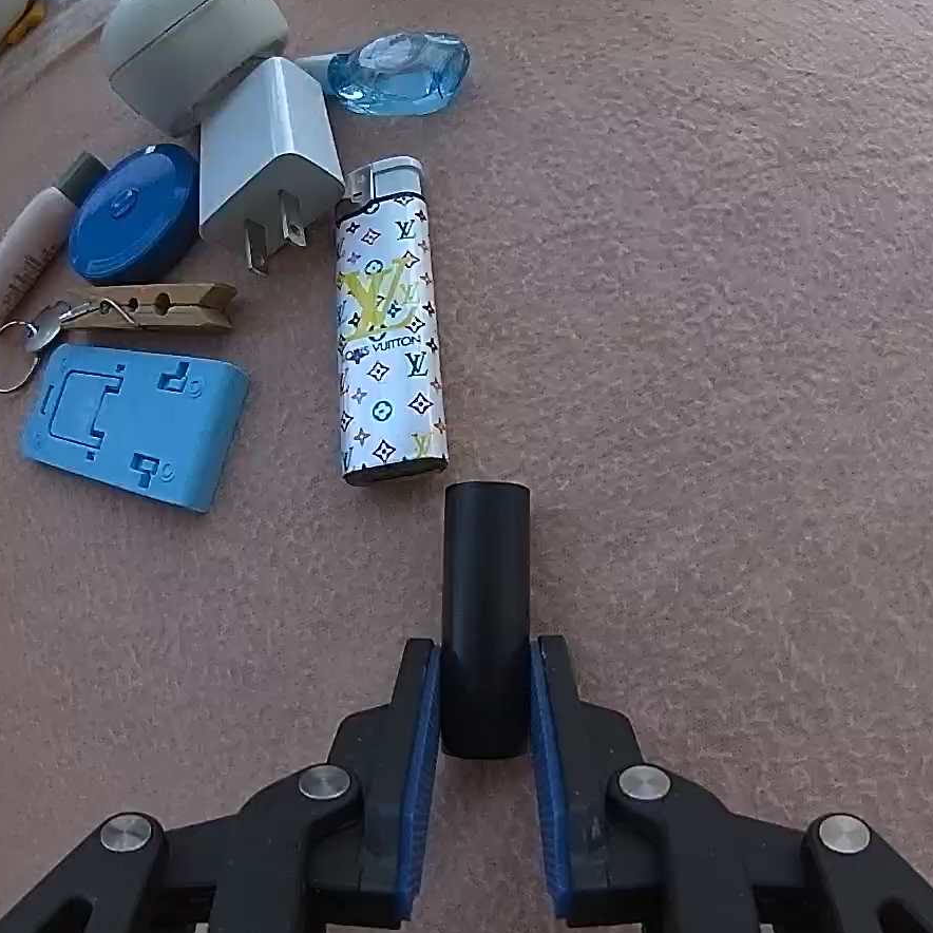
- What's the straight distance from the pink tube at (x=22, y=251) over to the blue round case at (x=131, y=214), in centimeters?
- ~5.2 centimeters
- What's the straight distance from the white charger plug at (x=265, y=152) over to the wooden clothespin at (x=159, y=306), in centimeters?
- ~5.0 centimeters
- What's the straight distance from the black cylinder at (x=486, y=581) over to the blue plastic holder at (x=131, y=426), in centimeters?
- ~10.1 centimeters
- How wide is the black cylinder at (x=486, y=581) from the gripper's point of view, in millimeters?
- ~17 millimeters
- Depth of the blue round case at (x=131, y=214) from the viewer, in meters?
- ~0.158 meters
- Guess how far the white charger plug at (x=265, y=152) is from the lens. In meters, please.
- ~0.131 meters
